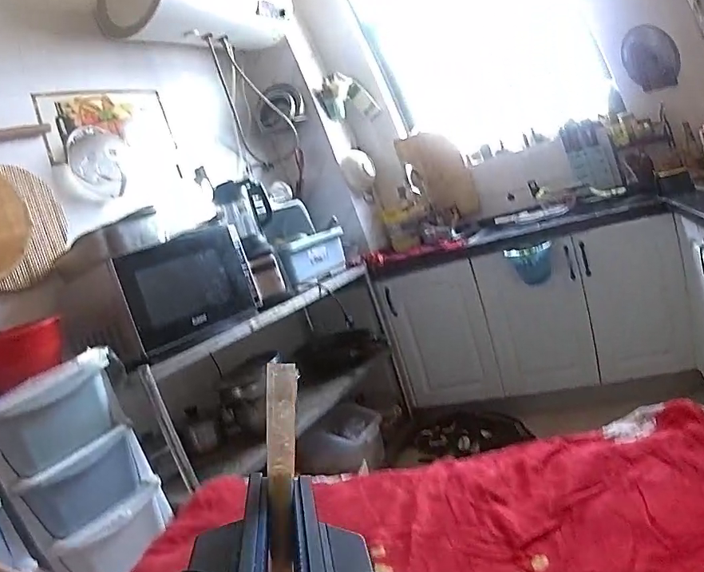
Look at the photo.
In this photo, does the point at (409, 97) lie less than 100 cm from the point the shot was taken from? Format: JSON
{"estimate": false}
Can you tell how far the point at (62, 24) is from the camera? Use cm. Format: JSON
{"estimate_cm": 147.5}
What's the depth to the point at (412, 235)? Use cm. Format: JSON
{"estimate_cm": 238.8}
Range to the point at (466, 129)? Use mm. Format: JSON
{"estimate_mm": 2377}
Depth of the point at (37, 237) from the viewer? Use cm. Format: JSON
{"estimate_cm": 122.1}
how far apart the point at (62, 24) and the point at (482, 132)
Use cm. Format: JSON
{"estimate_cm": 194.6}
